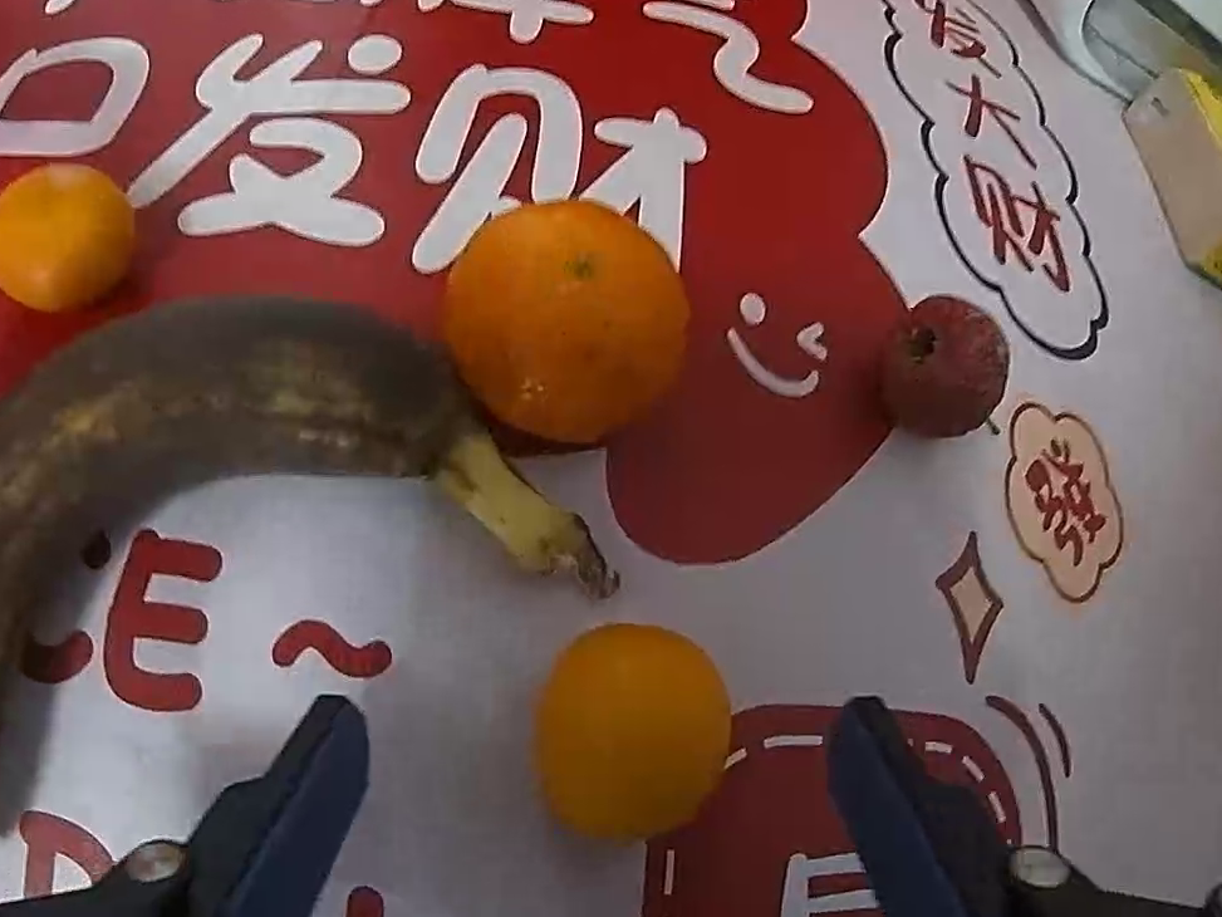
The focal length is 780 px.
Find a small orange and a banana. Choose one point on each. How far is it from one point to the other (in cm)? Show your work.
Small orange: at (563, 318), depth ≈ 12.7 cm
Banana: at (186, 392), depth ≈ 11.2 cm
Difference in the image plane ≈ 6.2 cm
Depth difference = 12.7 − 11.2 = 1.5 cm
Distance = √(difference in the image plane² + depth difference²) = √(6.2² + 1.5²) = 6.4 cm
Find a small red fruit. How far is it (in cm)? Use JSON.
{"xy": [946, 363], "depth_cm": 15.7}
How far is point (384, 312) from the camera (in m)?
0.155
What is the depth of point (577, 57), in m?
0.195
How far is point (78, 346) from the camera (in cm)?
11.0
